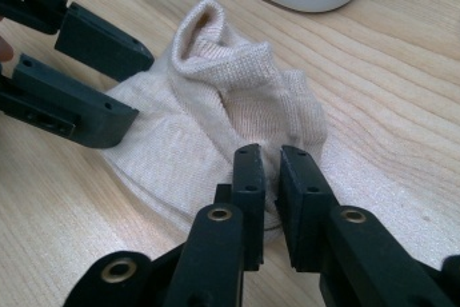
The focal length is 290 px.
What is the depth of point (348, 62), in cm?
14.2
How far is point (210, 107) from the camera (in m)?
0.096
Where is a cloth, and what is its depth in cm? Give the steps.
Position in the image: (216, 98)
Endpoints: (155, 209), (275, 66)
Apparent span = sqrt((275 - 155)^2 + (209 - 66)^2) = 187 px
Actual span: about 6.5 cm
Depth = focal length * actual span / apparent span = 290 * 6.5 / 187 = 10.1 cm
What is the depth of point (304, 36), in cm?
15.3
